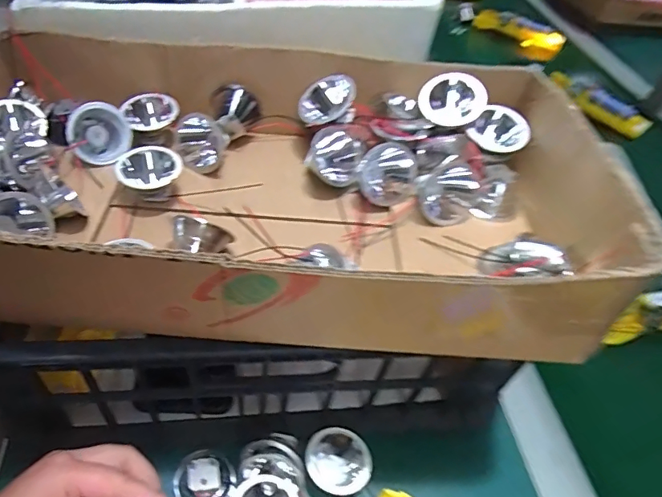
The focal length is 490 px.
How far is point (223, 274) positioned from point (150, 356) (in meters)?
0.086

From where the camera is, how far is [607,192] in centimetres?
30.1

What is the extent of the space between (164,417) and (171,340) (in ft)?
0.421

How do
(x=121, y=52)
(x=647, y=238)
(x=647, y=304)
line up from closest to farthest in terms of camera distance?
1. (x=647, y=238)
2. (x=121, y=52)
3. (x=647, y=304)

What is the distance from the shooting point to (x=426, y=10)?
1.525 feet

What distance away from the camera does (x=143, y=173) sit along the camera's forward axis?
0.334 m

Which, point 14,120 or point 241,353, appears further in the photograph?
point 14,120

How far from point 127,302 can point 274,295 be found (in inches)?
3.06

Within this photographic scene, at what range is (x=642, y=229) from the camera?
0.877 feet

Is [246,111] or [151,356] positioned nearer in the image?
[151,356]

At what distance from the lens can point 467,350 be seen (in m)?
0.292

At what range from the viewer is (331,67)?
38.0cm

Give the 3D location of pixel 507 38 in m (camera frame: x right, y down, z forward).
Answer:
(0.334, -0.406, 0.972)

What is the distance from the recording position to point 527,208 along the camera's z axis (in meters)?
0.380

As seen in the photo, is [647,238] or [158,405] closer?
[647,238]

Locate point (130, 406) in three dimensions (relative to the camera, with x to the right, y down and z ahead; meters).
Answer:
(-0.156, 0.122, 0.365)

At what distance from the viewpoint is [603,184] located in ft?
1.009

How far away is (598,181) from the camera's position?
31.2 cm

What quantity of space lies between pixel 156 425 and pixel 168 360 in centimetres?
11.6

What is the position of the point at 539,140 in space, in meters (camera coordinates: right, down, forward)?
(0.151, -0.080, 0.376)

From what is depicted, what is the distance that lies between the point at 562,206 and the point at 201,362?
256mm

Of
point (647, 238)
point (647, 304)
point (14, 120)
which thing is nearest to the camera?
point (647, 238)

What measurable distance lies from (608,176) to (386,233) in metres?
0.136
